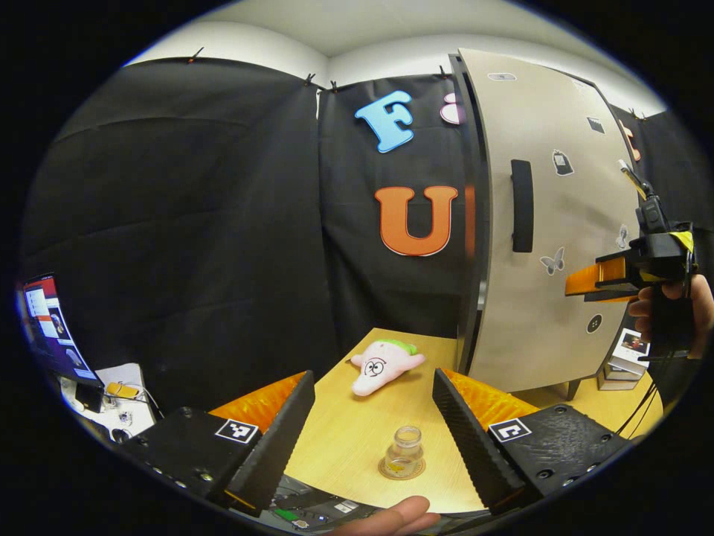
- Answer this for the image: pixel (x=490, y=418) closer to the camera than pixel (x=367, y=280)?
A. No
B. Yes
- B.
- whether pixel (x=495, y=182) is farther from the viewer than pixel (x=346, y=323)
A. No
B. Yes
- A.
- how far away is pixel (x=283, y=432) from the camera in this shot
A. 0.8 in
B. 0.4 in
C. 1.5 in
D. 3.1 in
- D.
- What depth would a depth sensor at the camera report for pixel (x=194, y=209)?
A. 26.1 in
B. 39.3 in
C. 59.2 in
D. 89.3 in
- A.
- Compute the norm of the vector from pixel (x=194, y=209) to pixel (x=367, y=280).
A. 109.8 in
B. 56.0 in
C. 28.5 in
- C.
- How far does pixel (x=518, y=262) lie from the point of view of this shot?
A. 6.5 in
B. 11.2 in
C. 19.3 in
- B.
- Could you tell me how far apart pixel (x=283, y=432) and pixel (x=518, y=262) really are?
A. 19.6 in
B. 13.7 in
- B.
